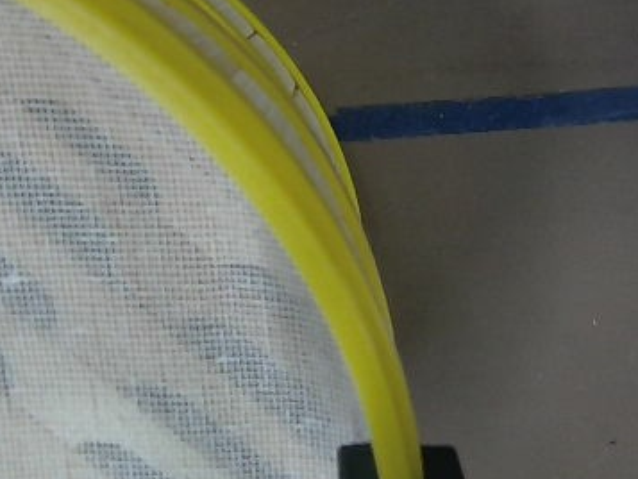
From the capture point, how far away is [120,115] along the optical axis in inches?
5.81

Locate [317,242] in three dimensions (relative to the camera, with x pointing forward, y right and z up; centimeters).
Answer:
(11.7, 0.0, 0.0)

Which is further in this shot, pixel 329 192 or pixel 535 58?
pixel 535 58

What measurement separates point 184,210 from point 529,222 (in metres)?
0.130

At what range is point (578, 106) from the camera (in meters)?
0.238

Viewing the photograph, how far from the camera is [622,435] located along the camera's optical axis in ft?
0.882

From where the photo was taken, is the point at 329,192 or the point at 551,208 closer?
the point at 329,192

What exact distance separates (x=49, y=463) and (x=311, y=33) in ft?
0.432

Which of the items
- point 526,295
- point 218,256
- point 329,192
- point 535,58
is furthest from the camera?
point 526,295

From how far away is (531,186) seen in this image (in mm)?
245

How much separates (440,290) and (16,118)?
0.144 metres

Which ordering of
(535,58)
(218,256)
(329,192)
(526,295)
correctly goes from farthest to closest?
(526,295), (535,58), (218,256), (329,192)

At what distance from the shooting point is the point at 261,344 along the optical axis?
0.157 m

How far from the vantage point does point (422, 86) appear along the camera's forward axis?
0.237 metres

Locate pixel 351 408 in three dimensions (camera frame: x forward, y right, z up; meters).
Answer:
(0.159, 0.006, -0.032)

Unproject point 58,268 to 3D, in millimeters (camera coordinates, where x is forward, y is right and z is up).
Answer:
(158, -49, -5)

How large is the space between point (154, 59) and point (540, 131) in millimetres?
156

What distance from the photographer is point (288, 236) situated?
0.383 ft

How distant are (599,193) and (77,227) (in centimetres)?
15.7

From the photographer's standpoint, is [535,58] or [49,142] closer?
[49,142]

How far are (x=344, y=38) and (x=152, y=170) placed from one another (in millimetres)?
101

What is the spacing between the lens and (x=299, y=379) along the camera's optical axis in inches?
6.23

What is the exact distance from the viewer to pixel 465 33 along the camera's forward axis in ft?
0.763
